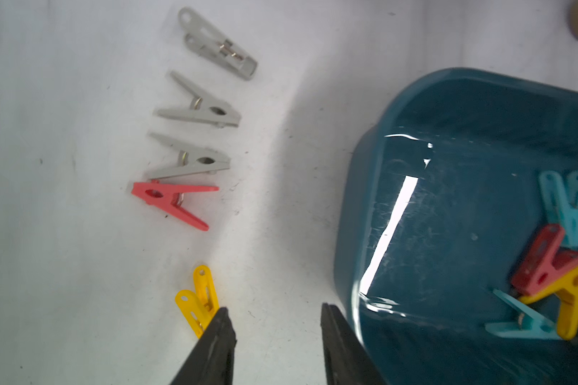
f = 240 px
If tape were laid horizontally from the left edge of the picture, which would it reach only using more tape, the yellow clothespin seen at 197,304 or the light-blue clothespin seen at 534,326?
the light-blue clothespin
Judged from the camera's view, is the sentence 'the red clothespin seen at 161,195 is not on the gripper's left' true or false?
false
Which vertical edge of the frame is the closest one to the light-blue clothespin seen at 534,326, left or right?
right
